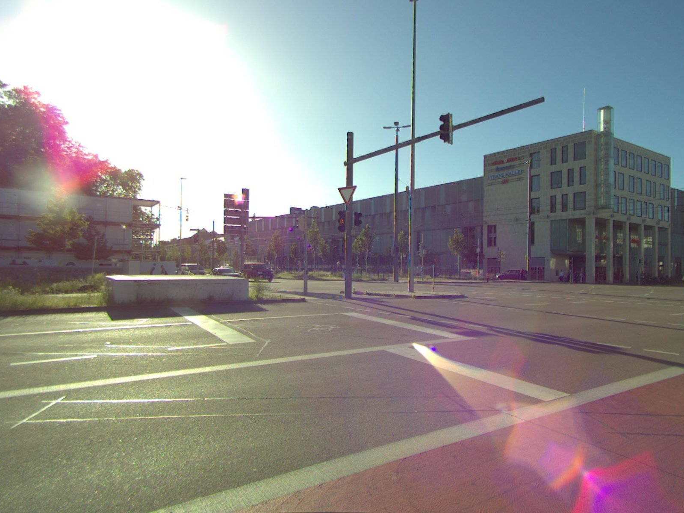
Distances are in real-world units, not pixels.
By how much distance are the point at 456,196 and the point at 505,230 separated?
12.0 m

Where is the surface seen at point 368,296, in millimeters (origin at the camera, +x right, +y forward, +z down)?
(980, 16060, 1443)

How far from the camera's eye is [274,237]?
60069 mm

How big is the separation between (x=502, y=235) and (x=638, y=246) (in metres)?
21.5

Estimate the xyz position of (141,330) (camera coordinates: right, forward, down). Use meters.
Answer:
(-3.72, 7.67, 1.32)

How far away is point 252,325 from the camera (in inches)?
336

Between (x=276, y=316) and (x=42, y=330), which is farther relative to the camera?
(x=276, y=316)

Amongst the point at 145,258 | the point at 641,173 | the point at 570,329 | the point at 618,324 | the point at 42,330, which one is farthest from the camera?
the point at 641,173

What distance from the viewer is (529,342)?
7.78 meters

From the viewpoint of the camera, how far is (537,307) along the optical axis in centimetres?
1361

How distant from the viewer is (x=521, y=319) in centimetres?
1060

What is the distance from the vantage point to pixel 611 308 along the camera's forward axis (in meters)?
14.1

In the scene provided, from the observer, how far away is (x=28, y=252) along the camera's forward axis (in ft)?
131

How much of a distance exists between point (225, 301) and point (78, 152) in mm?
48819

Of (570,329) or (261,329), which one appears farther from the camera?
(570,329)

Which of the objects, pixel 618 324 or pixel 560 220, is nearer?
pixel 618 324

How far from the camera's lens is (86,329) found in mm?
7861

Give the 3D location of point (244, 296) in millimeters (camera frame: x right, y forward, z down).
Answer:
(-3158, 13485, 1246)

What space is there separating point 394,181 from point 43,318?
1378 inches

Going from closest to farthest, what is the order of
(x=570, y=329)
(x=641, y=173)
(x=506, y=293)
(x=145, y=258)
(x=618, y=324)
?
(x=570, y=329) → (x=618, y=324) → (x=506, y=293) → (x=145, y=258) → (x=641, y=173)

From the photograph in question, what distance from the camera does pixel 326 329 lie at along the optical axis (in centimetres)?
855

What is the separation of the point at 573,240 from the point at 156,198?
194 feet

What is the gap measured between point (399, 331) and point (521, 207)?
2652 inches
